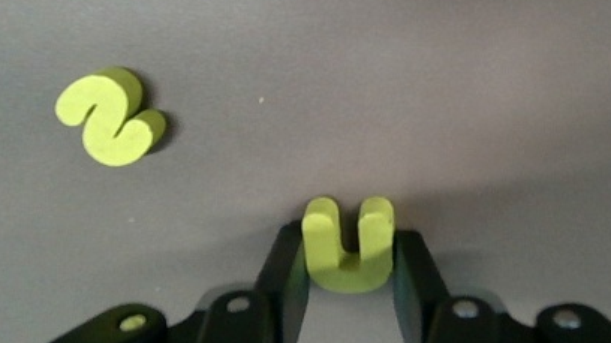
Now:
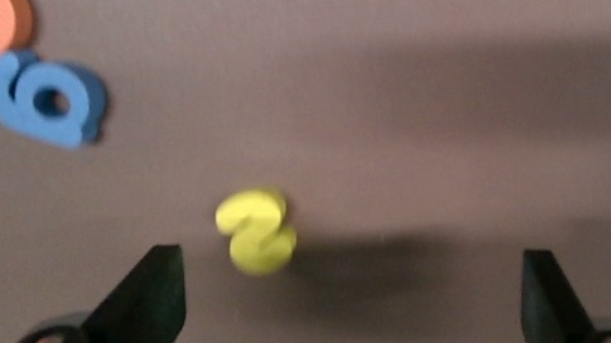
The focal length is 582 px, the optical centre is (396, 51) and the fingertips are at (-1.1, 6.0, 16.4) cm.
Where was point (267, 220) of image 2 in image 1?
[113, 104]
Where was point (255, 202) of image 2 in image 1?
[102, 87]
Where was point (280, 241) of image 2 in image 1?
[135, 125]
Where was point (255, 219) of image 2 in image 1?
[100, 104]
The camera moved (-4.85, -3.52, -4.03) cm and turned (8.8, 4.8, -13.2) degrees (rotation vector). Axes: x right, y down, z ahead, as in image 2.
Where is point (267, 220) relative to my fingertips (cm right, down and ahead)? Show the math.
Match in image 1: (113, 104)
Lens distortion: small
Without the rotation = (113, 104) rotated by (-8.8, -4.8, 13.2) degrees = (29, 123)
Disparity in x = 29 - 267 = -238 px
Pixels from centre = 29 - 396 = -367 px
Depth = (focal length · move right - pixels from centre · move ahead) / disparity = (582 · (-4.85) - (-367) · (-4.03)) / (-238) = (-2822.7 - 1479.01) / (-238) = -4301.71 / (-238) = 18.1 cm
Right of the camera = (x - centre x) · depth / focal length = (267 - 396) · 18.1 / 582 = -4.0 cm
Down from the camera = (y - centre y) · depth / focal length = (220 - 51) · 18.1 / 582 = 5.3 cm
From the fingertips = (right, down, depth) - fingertips = (-4.0, 5.3, 18.1) - (-1.1, 6.0, 16.4) = (-2.9, -0.7, 1.7) cm
Between the fingers? no
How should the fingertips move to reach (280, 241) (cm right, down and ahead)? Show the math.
Match in image 1: (135, 125)
Lens distortion: small
Without the rotation = (135, 125) rotated by (-8.8, -4.8, 13.2) degrees = (45, 150)
Disparity in x = 45 - 280 = -235 px
Pixels from centre = 45 - 396 = -351 px
Depth = (focal length · move right - pixels from centre · move ahead) / disparity = (582 · (-4.85) - (-351) · (-4.03)) / (-235) = (-2822.7 - 1414.53) / (-235) = -4237.23 / (-235) = 18.0 cm
Right of the camera = (x - centre x) · depth / focal length = (280 - 396) · 18.0 / 582 = -3.6 cm
Down from the camera = (y - centre y) · depth / focal length = (241 - 51) · 18.0 / 582 = 5.9 cm
From the fingertips = (right, down, depth) - fingertips = (-3.6, 5.9, 18.0) - (-1.1, 6.0, 16.4) = (-2.5, -0.1, 1.6) cm
Between the fingers? no
